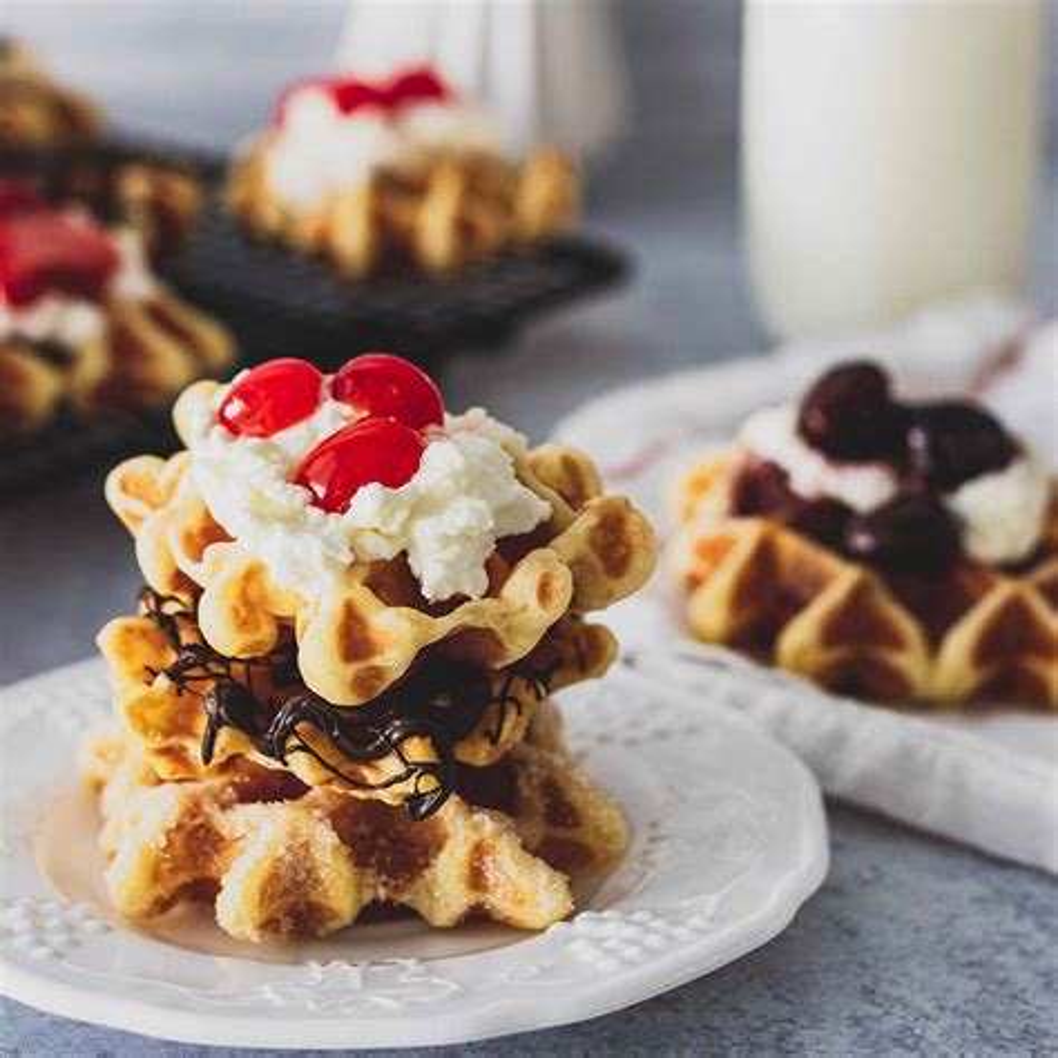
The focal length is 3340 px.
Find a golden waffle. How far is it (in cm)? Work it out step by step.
Position in the image: (347, 847)
Opposite edges: (101, 838), (623, 847)
Span in pixels = √((623 - 101)² + (847 - 838)²) = 522 px
Real span ≈ 9.0 cm
Distance from the camera = focal length · real span / span in pixels = 3340 · 9.0 / 522 = 57.6 cm
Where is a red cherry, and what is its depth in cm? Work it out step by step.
Position in the image: (360, 460)
Opposite edges: (295, 483), (420, 436)
Span in pixels = √((420 - 295)² + (483 - 436)²) = 134 px
Real span ≈ 2.3 cm
Distance from the camera = focal length · real span / span in pixels = 3340 · 2.3 / 134 = 57.3 cm
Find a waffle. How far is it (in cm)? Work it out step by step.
Position in the image: (389, 594)
Opposite edges: (148, 581), (648, 576)
Span in pixels = √((648 - 148)² + (581 - 576)²) = 500 px
Real span ≈ 8.4 cm
Distance from the camera = focal length · real span / span in pixels = 3340 · 8.4 / 500 = 56.1 cm
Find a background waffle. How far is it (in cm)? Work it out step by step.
Position in the image: (416, 213)
Opposite edges: (242, 222), (576, 199)
Span in pixels = √((576 - 242)² + (222 - 199)²) = 335 px
Real span ≈ 9.3 cm
Distance from the camera = focal length · real span / span in pixels = 3340 · 9.3 / 335 = 92.7 cm
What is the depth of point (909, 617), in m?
0.691
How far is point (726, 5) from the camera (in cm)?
120.4
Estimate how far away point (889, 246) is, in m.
0.932
